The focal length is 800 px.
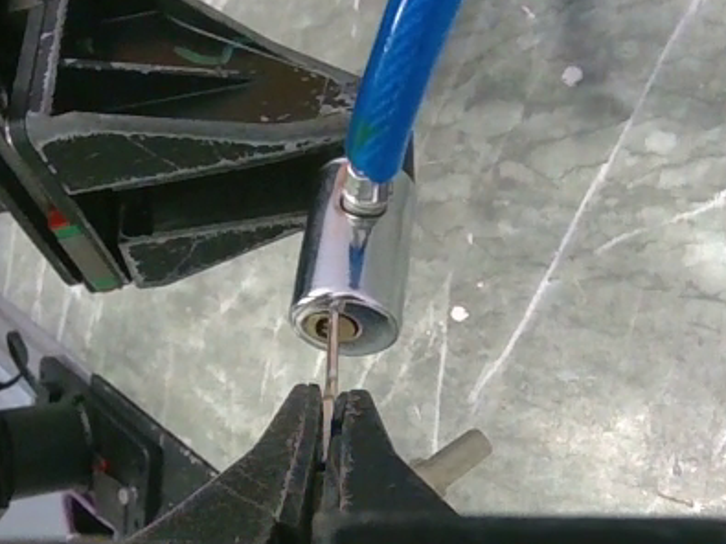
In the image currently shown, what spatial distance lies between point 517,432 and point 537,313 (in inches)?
1.73

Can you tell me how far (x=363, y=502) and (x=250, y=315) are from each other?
1.091 feet

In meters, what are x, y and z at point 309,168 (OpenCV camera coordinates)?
(-0.013, -0.026, 0.199)

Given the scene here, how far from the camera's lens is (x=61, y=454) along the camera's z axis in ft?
1.75

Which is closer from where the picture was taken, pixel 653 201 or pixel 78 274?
pixel 78 274

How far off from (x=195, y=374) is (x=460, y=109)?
24.1 cm

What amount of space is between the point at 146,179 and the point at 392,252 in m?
0.06

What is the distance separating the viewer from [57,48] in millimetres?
191

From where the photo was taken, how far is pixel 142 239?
209 mm

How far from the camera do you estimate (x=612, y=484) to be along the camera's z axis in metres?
0.25

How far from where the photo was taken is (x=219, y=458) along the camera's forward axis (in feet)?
1.46

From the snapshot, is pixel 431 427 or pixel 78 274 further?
pixel 431 427

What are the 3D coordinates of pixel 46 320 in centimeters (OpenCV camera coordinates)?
(-26.1, 4.0, 65.8)

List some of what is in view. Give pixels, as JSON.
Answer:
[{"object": "thin key", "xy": [333, 364]}]

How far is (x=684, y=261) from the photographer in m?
0.23

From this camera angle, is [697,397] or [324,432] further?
[697,397]

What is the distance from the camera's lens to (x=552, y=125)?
0.27 metres

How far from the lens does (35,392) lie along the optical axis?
25.17 inches
